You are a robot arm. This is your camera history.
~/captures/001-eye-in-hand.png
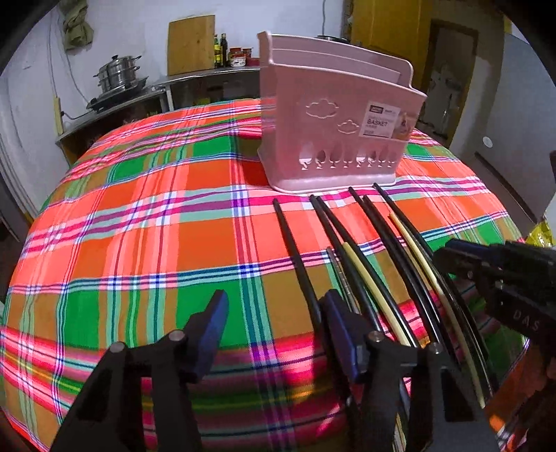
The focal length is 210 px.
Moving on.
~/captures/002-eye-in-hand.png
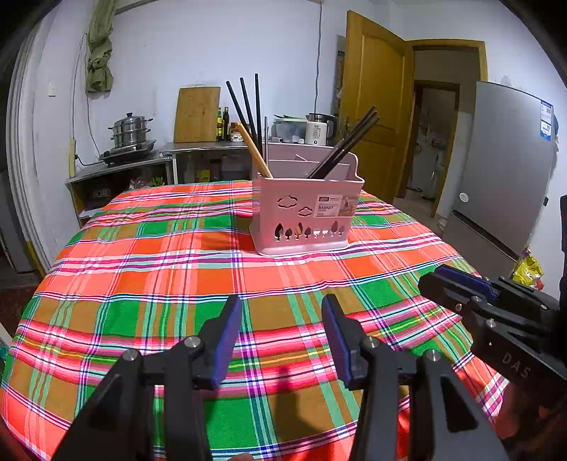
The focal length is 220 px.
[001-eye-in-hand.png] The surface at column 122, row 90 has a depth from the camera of 67 cm.
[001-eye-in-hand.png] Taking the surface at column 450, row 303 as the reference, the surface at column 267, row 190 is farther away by 7 cm.
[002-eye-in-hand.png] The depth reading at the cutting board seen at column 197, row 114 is 128 cm.
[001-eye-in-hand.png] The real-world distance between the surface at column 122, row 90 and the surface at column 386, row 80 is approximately 119 cm.
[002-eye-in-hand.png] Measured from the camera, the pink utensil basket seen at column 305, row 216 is 28 cm away.
